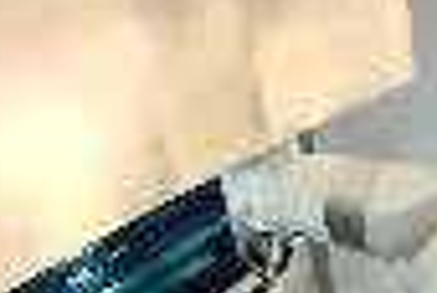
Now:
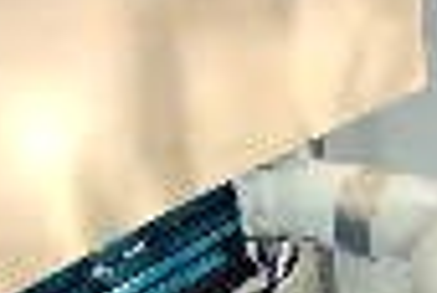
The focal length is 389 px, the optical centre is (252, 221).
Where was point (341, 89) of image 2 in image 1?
[328, 87]
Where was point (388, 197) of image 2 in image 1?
[381, 192]
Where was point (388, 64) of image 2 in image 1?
[375, 60]
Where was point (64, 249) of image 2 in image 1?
[46, 252]
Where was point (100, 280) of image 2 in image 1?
[83, 284]
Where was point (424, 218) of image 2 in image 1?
[418, 215]
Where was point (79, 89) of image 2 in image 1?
[61, 92]
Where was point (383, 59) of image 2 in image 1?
[369, 55]
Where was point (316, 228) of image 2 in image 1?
[308, 225]
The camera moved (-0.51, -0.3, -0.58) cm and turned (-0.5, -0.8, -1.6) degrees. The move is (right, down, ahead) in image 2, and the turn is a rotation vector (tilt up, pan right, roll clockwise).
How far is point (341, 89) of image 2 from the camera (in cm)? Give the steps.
Match in image 1: (328, 87)
Lens distortion: too large to triangulate
Depth ≈ 47.5 cm
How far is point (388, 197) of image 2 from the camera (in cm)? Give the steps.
Match in image 1: (381, 192)
Lens distortion: small
With the camera's turn undone = (381, 192) rotated by (0.5, 0.8, 1.6) degrees = (388, 192)
Disparity in y = 192 - 197 = -5 px, too small to triangulate
Depth ≈ 35.9 cm
